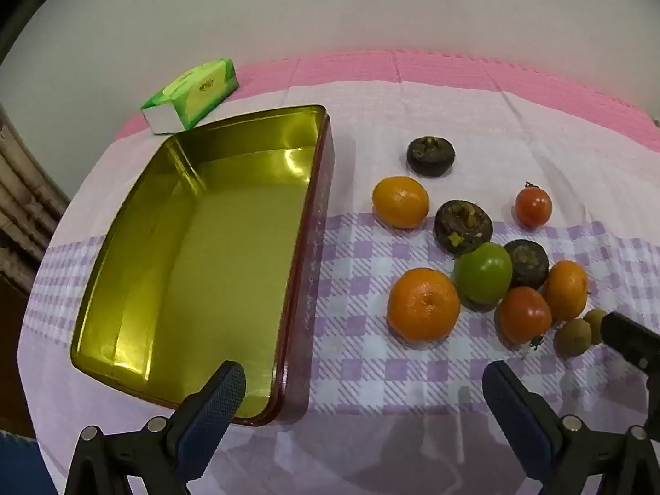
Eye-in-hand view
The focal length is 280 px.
With the camera turning leftward, would whatever is at the centre of the current view leave the shot later or earlier than the red tomato located at (x=533, y=206)? Return JSON.
Answer:
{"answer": "later"}
Suppose a life-size photo of the red tomato located at (x=533, y=206) is scaled to the real-world size of the green tissue pack. Does it get reduced? Return JSON.
Answer:
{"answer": "no"}
Measuring distance in pixels from the image's bottom edge, which of the red tomato located at (x=533, y=206) or the big orange located at (x=423, y=308) is farther? Return JSON.
Answer:
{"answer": "the red tomato"}
Which would take less wrapping paper to cover completely, the green tissue pack or the red tomato located at (x=533, y=206)? Return JSON.
Answer:
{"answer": "the red tomato"}
A helper must lay a rope straight from the camera to one object. Which requires the shortest rope, the green tissue pack or the red tomato located at (x=533, y=206)? Return JSON.
Answer:
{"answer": "the red tomato"}
Suppose the green tissue pack was accidentally set down in the red tomato located at (x=533, y=206)'s spot. To return it, should it go right or left in this view? Return JSON.
Answer:
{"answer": "left"}
